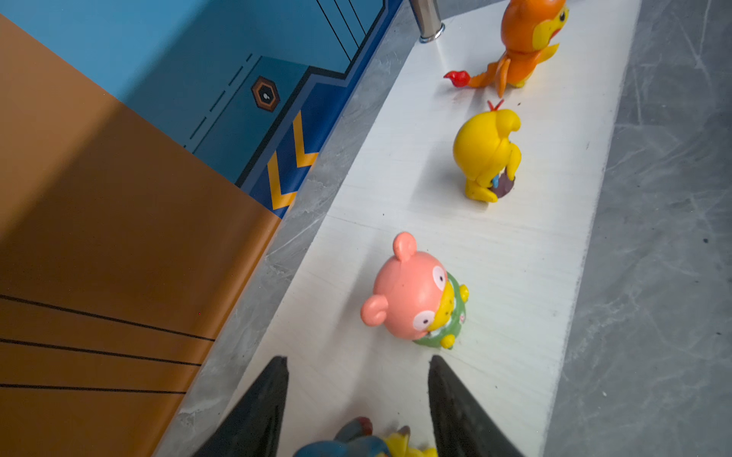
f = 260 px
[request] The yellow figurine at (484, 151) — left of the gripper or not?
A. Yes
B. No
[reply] B
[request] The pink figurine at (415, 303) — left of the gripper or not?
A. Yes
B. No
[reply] B
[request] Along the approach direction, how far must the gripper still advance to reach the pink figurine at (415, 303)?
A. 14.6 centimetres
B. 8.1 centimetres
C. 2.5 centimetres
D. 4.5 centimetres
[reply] C
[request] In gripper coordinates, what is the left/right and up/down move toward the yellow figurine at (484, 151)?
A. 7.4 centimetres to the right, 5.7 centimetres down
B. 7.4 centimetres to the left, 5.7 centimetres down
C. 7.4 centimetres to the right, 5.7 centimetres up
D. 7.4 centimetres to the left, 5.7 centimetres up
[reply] C
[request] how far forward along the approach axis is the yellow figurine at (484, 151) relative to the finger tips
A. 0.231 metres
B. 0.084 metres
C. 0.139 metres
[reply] B
